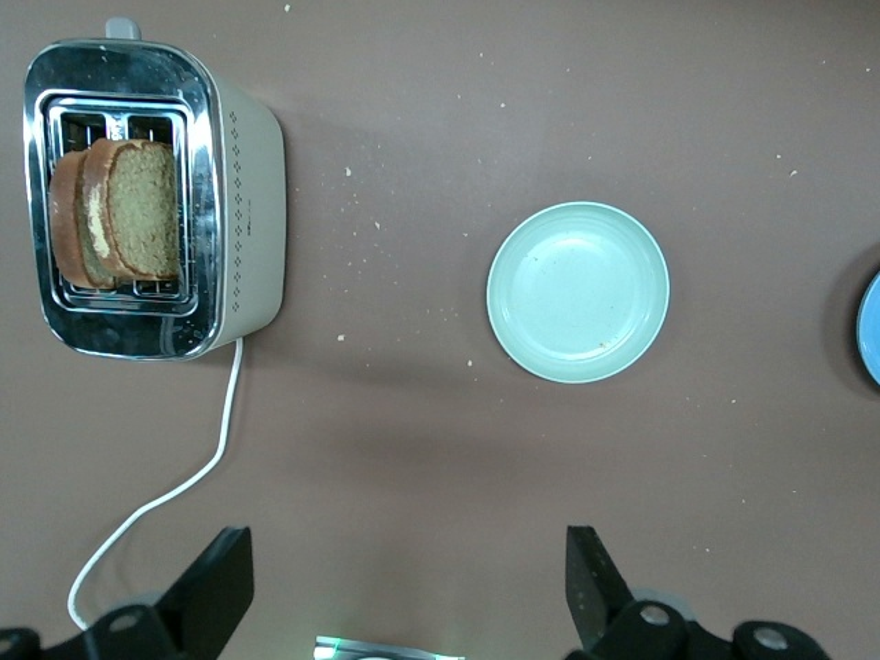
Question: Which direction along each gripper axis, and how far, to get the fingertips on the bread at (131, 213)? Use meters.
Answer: 0.223 left, 0.133 up, 0.242 forward

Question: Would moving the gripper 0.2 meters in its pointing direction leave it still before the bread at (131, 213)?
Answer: yes

